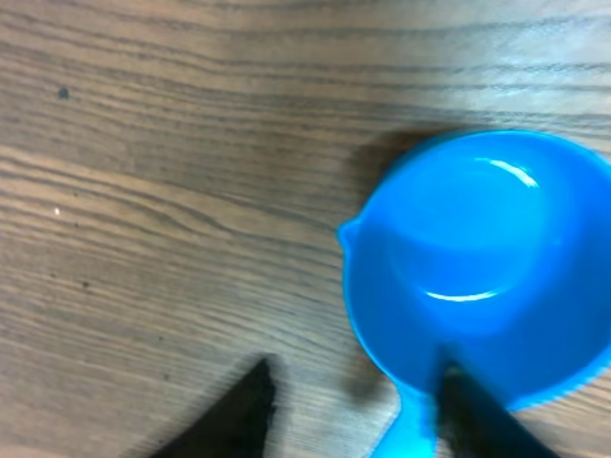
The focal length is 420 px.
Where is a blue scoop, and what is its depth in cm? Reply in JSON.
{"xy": [497, 241], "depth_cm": 14.8}
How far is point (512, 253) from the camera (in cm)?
14.8
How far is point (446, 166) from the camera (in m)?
0.141
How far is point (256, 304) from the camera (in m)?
0.180
